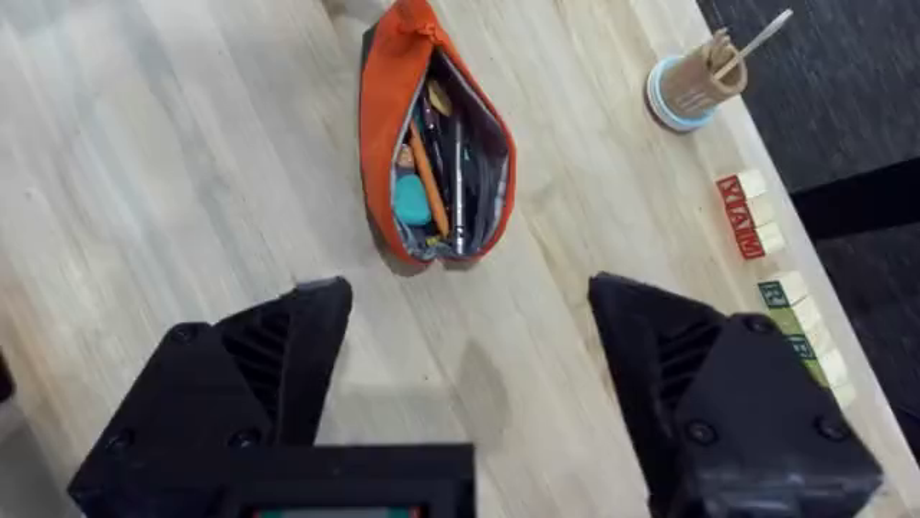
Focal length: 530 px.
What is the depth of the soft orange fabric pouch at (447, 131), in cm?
42.6
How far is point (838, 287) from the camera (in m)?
1.749
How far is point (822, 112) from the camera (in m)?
1.858
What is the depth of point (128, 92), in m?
0.414
